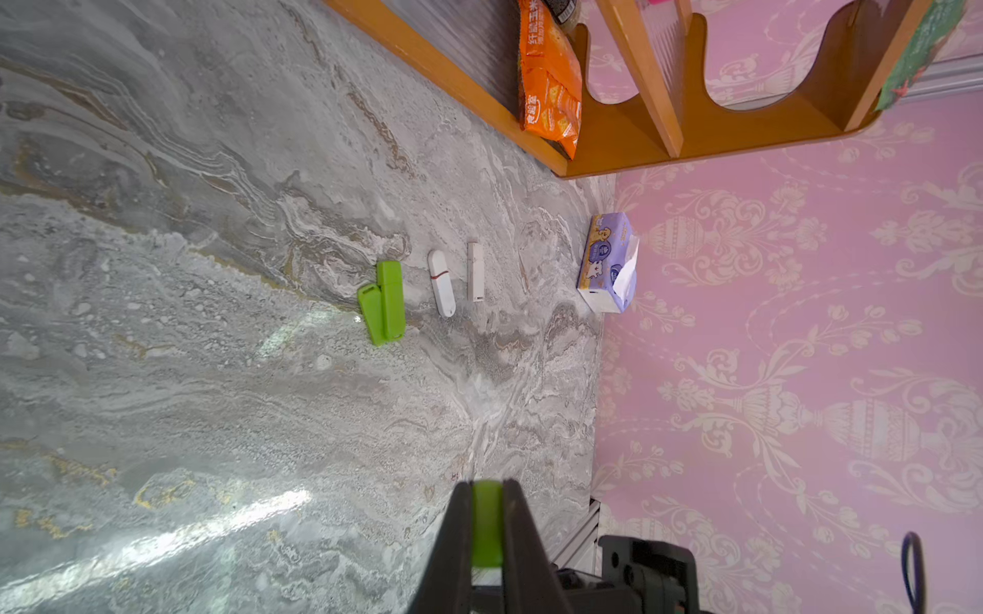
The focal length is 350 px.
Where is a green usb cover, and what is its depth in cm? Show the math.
Position in the image: (387, 269)
Edges: (388, 261), (394, 339)
Span in the image = √((394 − 388)² + (339 − 261)²) = 78 px
Real span ≈ 5.7 cm
Distance = focal length × real span / span in the image = 350 × 5.7 / 78 = 25.6 cm
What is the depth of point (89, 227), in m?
0.149
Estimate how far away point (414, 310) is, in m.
0.297
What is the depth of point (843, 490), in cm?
52.5
